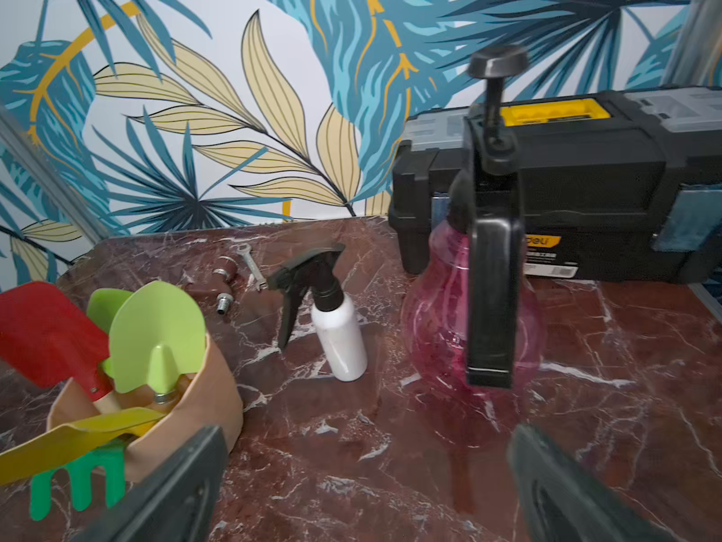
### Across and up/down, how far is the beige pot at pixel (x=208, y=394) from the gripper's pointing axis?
14.9 centimeters to the left / 13.8 centimeters down

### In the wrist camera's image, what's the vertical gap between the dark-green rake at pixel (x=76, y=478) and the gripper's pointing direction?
14.8 centimeters down

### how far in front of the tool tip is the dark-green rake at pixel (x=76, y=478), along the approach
7.4 centimeters

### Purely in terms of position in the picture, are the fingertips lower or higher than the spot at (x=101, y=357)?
lower

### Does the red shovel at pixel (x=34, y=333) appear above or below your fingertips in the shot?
above

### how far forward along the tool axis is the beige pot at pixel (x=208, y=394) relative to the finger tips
14.0 centimeters

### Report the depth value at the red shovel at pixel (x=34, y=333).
26.4 centimeters

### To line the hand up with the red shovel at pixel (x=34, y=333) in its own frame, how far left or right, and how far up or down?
29.0 centimeters to the left / 7.8 centimeters down

